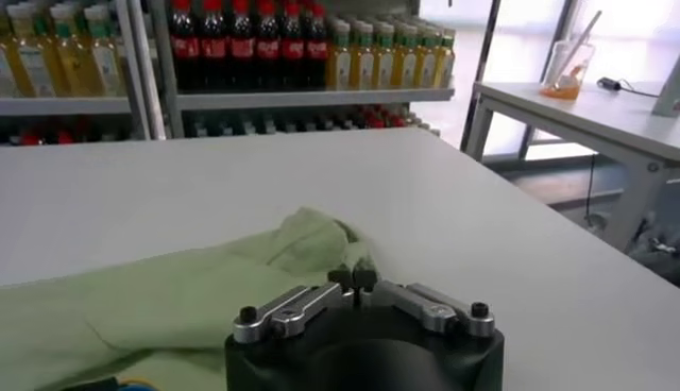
[request] How far off is pixel <283, 157> from whoever took this picture?
[reply] 47.1 centimeters
[request] Which is the more distant of pixel <85, 326> and pixel <510, 66>?
[reply] Pixel <510, 66>
[request] Of pixel <523, 366> and pixel <83, 192>, which sits deeper in the scene?
[reply] Pixel <83, 192>
[request] Compute the depth of pixel <167, 37> in camera coordinates.
[reply] 89.4 centimeters
[request] How far is pixel <283, 157> located from pixel <183, 261>?
[reply] 22.7 centimeters
[request] Estimate, in the real 3D scene, the distance from pixel <85, 326> to pixel <83, 192>.
[reply] 19.6 centimeters
